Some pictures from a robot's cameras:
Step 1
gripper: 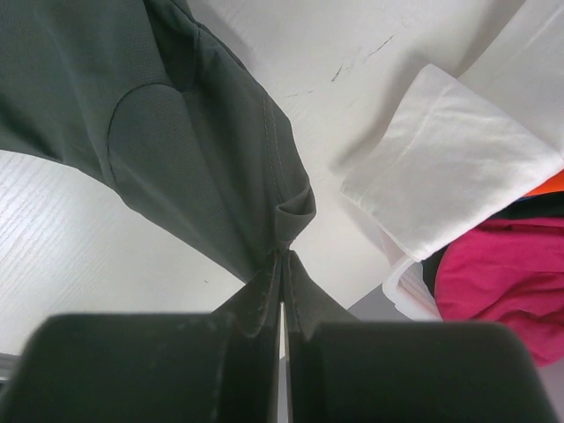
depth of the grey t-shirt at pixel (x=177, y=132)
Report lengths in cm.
From the lens, the grey t-shirt at pixel (x=177, y=132) is about 18.6 centimeters away.
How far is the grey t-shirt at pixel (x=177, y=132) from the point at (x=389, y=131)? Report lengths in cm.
The straight-line distance between the grey t-shirt at pixel (x=177, y=132) and the point at (x=389, y=131) is 18.1 centimeters.
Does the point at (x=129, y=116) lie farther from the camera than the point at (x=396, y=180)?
no
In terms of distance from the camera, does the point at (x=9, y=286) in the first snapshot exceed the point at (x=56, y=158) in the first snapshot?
yes
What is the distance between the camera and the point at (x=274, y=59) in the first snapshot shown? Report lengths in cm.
Looking through the camera, the point at (x=274, y=59) in the first snapshot shown is about 24.7 centimeters away.
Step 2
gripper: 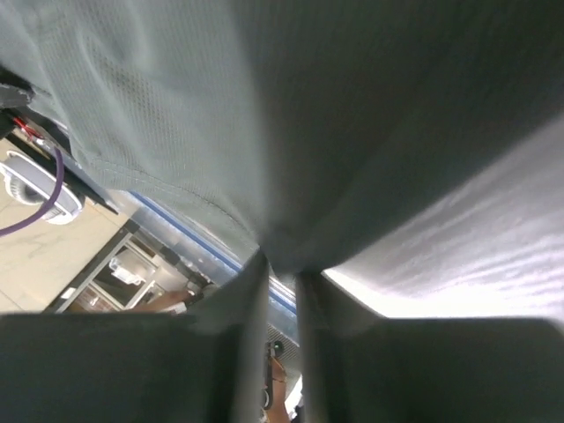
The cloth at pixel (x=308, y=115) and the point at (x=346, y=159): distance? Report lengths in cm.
The straight-line distance between the cloth at pixel (x=308, y=115) and the point at (x=346, y=159) is 1.5 centimeters.
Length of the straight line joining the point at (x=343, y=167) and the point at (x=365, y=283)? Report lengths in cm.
A string stretched from the point at (x=343, y=167) to the point at (x=365, y=283) would measure 7.0 centimeters.
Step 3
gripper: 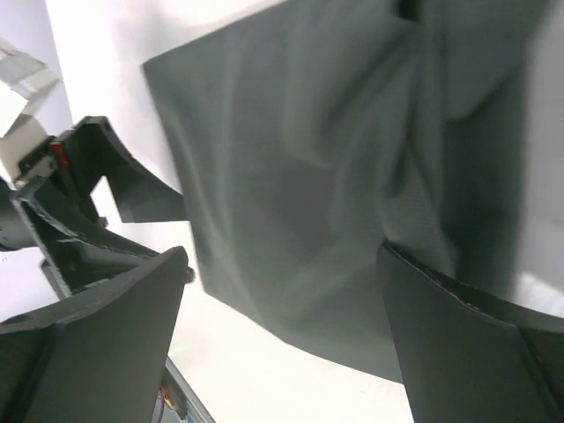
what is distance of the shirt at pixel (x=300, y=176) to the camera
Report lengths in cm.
The shirt at pixel (x=300, y=176) has a depth from the camera of 19.1 centimeters.
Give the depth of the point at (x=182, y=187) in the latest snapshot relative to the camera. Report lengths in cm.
From the lens, the point at (x=182, y=187) in the latest snapshot is about 28.5 centimeters away.
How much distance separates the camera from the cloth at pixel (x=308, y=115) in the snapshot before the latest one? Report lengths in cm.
The cloth at pixel (x=308, y=115) in the snapshot before the latest one has a depth from the camera of 8.0 centimeters.
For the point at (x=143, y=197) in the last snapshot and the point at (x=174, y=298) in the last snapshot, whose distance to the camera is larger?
When the point at (x=143, y=197) in the last snapshot and the point at (x=174, y=298) in the last snapshot are compared by camera distance, the farther is the point at (x=143, y=197) in the last snapshot.
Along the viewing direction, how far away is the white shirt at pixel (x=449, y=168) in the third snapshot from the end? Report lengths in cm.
From where the picture was taken, the white shirt at pixel (x=449, y=168) in the third snapshot from the end is about 25.9 centimeters away.
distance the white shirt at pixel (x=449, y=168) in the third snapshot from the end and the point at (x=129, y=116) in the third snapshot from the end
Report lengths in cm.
Measured point to point, the white shirt at pixel (x=449, y=168) in the third snapshot from the end and the point at (x=129, y=116) in the third snapshot from the end are 22.4 centimeters apart.
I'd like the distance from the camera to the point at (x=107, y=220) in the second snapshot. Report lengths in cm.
From the lens, the point at (x=107, y=220) in the second snapshot is about 253.2 centimeters away.
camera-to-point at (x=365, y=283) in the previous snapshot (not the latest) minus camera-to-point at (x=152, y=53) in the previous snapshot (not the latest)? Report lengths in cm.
The front-to-back separation from the point at (x=152, y=53) in the previous snapshot (not the latest) back to the point at (x=365, y=283) in the previous snapshot (not the latest) is 5.5 centimeters.
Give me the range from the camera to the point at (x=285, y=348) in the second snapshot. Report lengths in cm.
Measured from the camera, the point at (x=285, y=348) in the second snapshot is 96.1 centimeters away.
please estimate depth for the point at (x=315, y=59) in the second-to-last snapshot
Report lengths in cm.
The distance from the camera to the point at (x=315, y=59) in the second-to-last snapshot comes out to 6.6 centimeters.
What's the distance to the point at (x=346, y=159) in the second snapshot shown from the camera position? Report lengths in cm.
The camera sees the point at (x=346, y=159) in the second snapshot shown at a depth of 8.6 centimeters.
